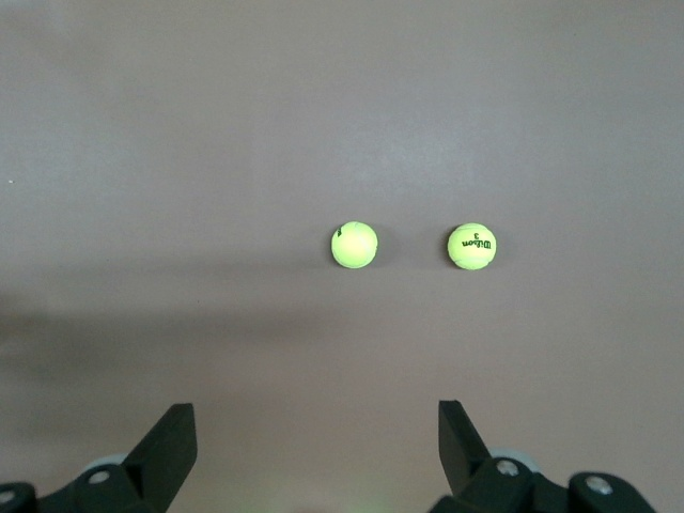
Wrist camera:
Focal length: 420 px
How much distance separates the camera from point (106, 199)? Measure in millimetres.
631 millimetres.
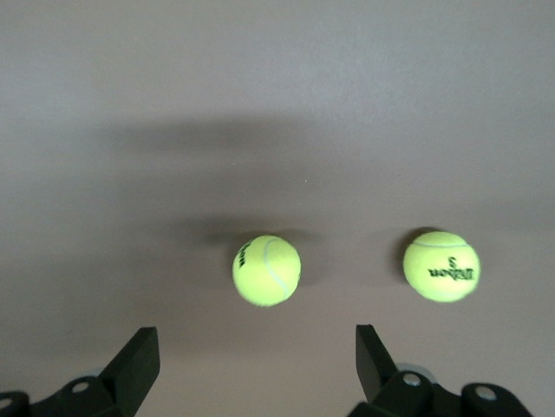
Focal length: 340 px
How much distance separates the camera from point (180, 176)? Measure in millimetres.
342 millimetres.
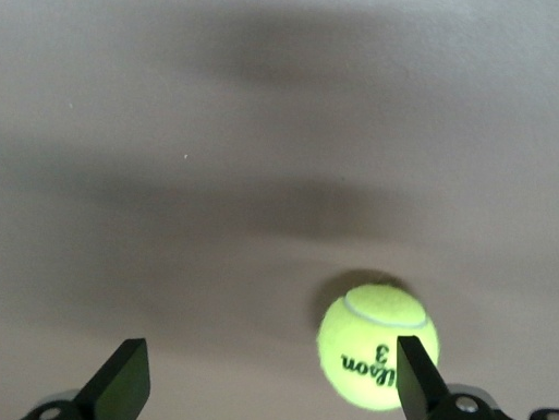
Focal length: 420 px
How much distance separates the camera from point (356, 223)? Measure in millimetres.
251 millimetres.
